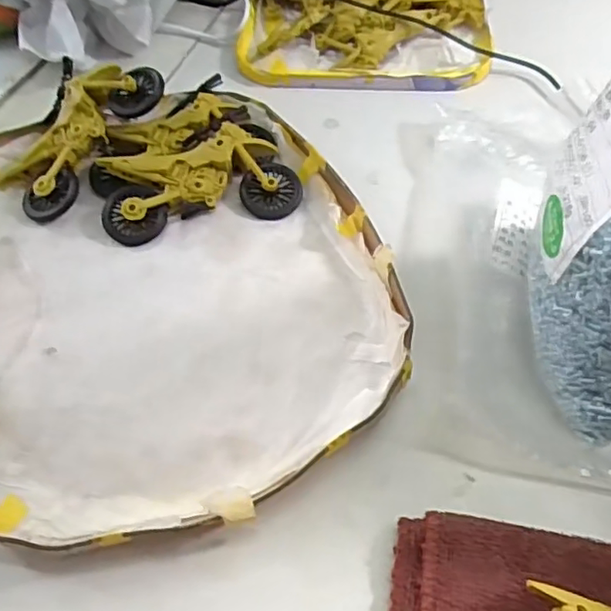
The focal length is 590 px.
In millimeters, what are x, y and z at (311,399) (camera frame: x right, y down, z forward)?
(3, 45, 285)

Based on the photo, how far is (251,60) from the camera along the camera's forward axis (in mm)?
471

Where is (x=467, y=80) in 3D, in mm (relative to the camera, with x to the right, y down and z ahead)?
(122, -169, 448)

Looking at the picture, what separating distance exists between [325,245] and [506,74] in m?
0.233

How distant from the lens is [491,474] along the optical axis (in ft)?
0.874

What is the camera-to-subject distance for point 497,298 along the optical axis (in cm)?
30.0

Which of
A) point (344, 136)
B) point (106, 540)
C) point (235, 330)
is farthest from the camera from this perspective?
point (344, 136)

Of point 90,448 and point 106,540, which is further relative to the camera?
point 90,448

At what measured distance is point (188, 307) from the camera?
318 millimetres

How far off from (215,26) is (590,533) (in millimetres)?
473

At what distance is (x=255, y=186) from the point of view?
1.209 feet

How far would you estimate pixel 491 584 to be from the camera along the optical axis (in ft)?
0.756

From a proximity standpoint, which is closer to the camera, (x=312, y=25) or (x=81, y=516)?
(x=81, y=516)

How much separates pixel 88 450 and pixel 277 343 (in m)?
0.102

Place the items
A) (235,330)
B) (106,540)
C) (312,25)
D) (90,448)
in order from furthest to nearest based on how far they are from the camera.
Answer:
(312,25) → (235,330) → (90,448) → (106,540)

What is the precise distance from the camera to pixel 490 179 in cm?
36.9

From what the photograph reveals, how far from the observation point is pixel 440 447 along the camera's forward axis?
0.885 feet

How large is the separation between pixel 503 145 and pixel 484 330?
164 millimetres

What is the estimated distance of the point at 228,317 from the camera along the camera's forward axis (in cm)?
31.3

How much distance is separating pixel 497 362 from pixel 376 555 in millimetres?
104

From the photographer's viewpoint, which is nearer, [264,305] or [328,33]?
[264,305]

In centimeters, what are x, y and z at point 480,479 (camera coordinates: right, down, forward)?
(7.8, 7.7, 26.4)

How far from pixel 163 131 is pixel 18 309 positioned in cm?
15.0
